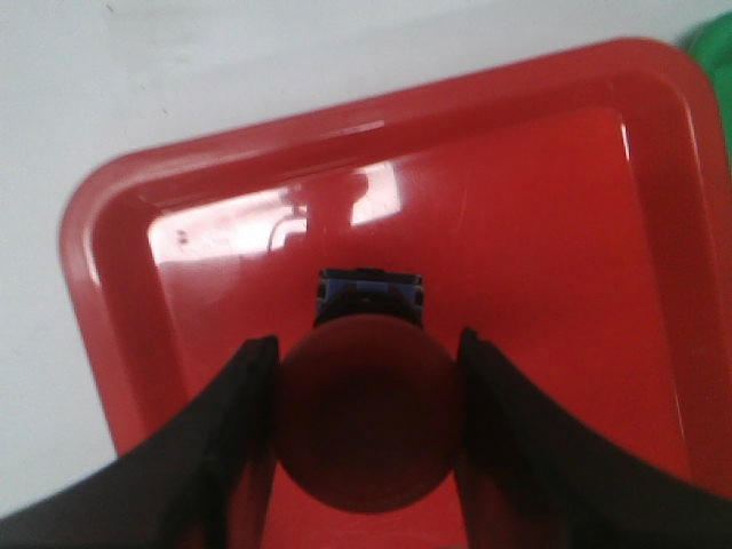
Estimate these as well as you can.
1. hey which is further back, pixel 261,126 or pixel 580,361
Pixel 580,361
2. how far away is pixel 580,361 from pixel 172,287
18.9 cm
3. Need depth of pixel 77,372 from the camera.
25.0 cm
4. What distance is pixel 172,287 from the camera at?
24.7 cm
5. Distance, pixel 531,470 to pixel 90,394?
23.2 cm
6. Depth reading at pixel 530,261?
25.9 cm
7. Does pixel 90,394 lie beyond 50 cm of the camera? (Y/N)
N
